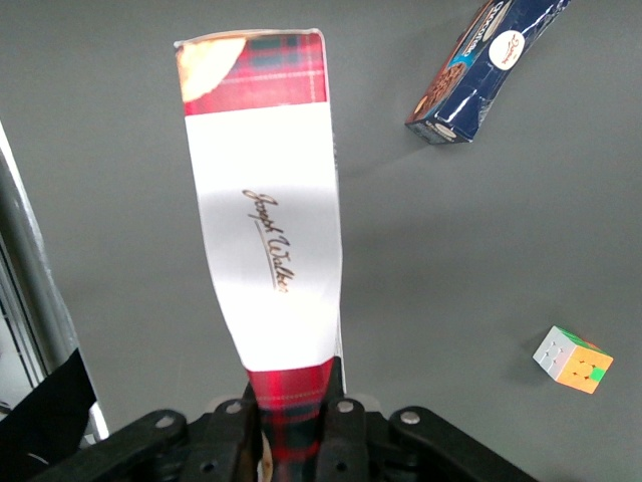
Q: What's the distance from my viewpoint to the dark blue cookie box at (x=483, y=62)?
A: 13.4 in
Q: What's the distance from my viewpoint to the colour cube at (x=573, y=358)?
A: 19.5 in
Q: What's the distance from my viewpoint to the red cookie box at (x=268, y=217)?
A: 4.2 in
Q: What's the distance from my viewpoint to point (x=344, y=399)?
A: 4.7 in
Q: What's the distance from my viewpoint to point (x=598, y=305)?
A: 20.7 in
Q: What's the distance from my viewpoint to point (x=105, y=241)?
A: 19.1 in
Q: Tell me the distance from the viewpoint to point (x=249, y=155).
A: 4.0 in
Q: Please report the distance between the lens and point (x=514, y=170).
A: 18.8 in
